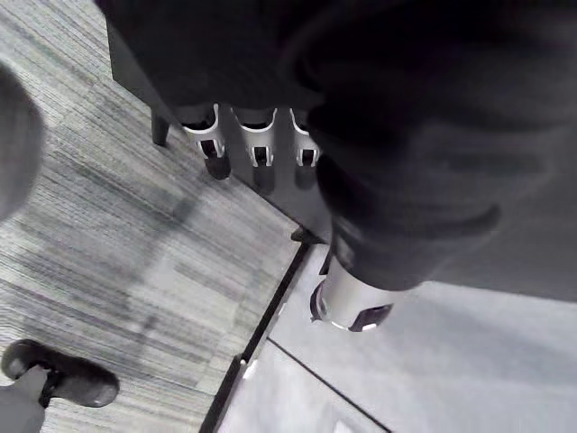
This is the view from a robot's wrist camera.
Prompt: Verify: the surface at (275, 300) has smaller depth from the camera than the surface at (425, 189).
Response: No

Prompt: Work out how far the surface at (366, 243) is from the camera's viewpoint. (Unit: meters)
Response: 0.076

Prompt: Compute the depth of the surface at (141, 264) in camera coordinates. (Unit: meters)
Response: 0.587

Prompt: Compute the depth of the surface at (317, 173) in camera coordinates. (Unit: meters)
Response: 0.081

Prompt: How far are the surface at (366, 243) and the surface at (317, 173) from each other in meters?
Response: 0.025

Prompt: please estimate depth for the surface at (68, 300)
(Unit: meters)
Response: 0.531

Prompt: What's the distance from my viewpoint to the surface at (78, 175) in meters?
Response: 0.518

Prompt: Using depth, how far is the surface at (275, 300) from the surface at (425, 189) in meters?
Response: 0.727

